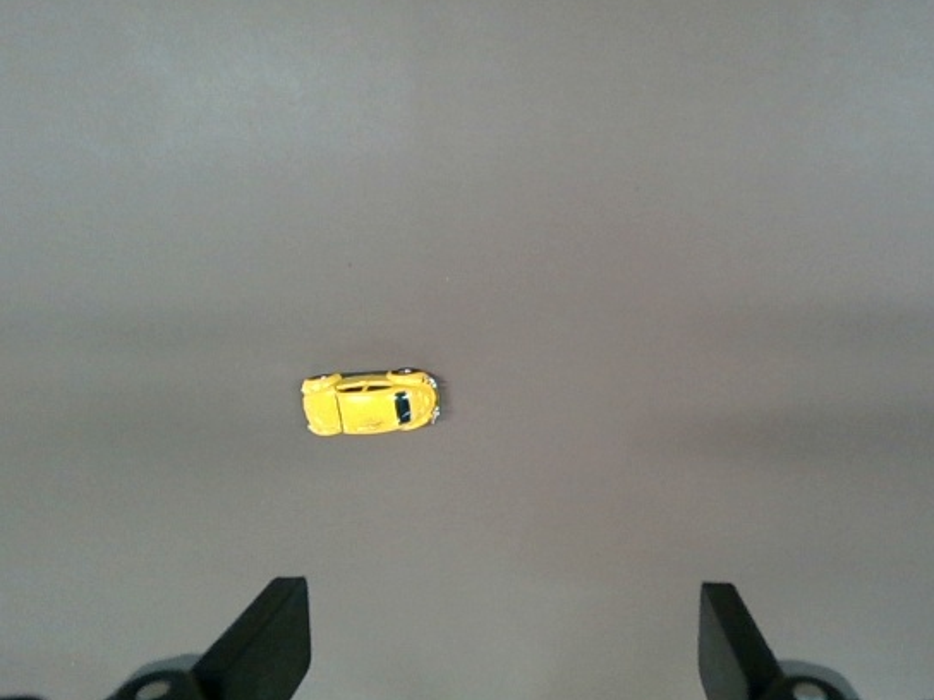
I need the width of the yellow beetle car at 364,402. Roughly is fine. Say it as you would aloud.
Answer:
five centimetres
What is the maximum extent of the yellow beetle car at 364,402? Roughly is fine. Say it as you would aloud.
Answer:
ten centimetres
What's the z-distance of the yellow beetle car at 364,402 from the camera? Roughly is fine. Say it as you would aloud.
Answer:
fifty centimetres
